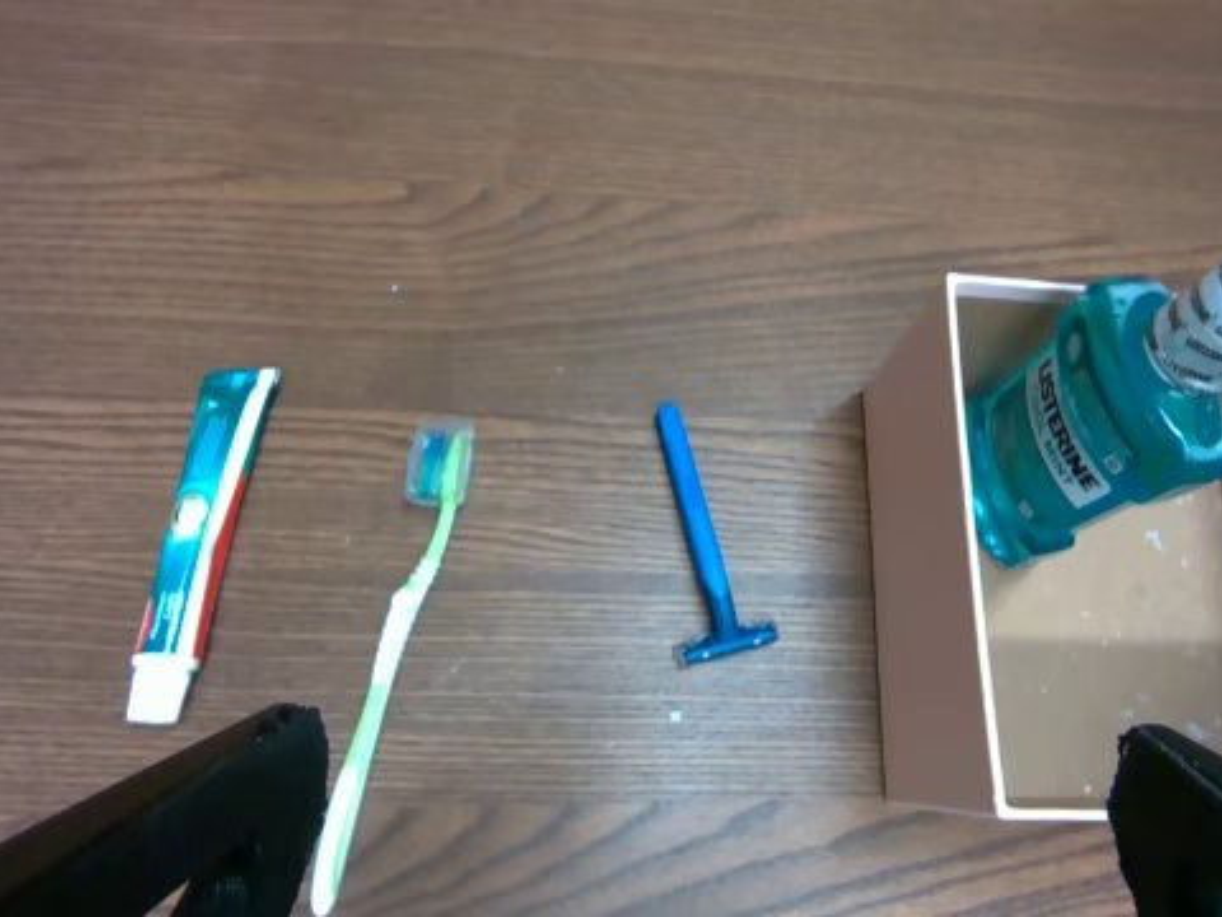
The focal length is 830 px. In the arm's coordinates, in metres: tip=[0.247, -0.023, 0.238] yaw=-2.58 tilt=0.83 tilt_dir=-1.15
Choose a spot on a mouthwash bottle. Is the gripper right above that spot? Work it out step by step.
Mouthwash bottle: at (1101, 434)
Where the gripper would land: (617, 771)
Offset right in the image ≈ 0.144 m
Offset up in the image ≈ 0.102 m
Image right, in the arm's axes = (cos(yaw), sin(yaw)) = (cos(-2.58), sin(-2.58)) = (-0.846, -0.533)
Image up, in the arm's axes = (-sin(yaw), cos(yaw)) = (0.533, -0.846)
Move = offset right × image right + offset up × image up = 0.144 × (-0.846, -0.533) + 0.102 × (0.533, -0.846) = (-0.067, -0.163) m
New position = tip + move = (0.247, -0.023) + (-0.067, -0.163) = (0.180, -0.186) m
Distance to move = √((-0.067)² + (-0.163)²) = 0.176 m
Lined up (within 0.02 m)? 0.176 ≥ 0.02, so no
